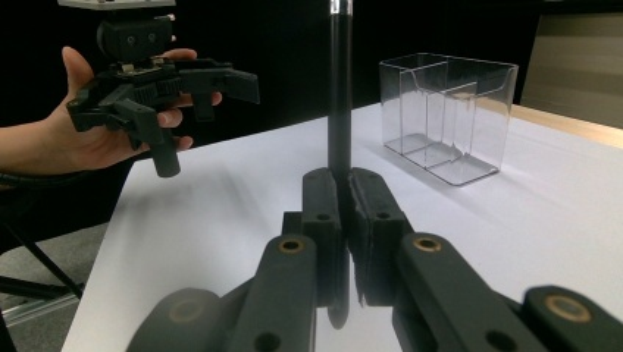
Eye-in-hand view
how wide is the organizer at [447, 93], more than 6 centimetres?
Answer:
Yes.
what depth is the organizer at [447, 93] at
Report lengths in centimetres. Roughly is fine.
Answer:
~26 centimetres.
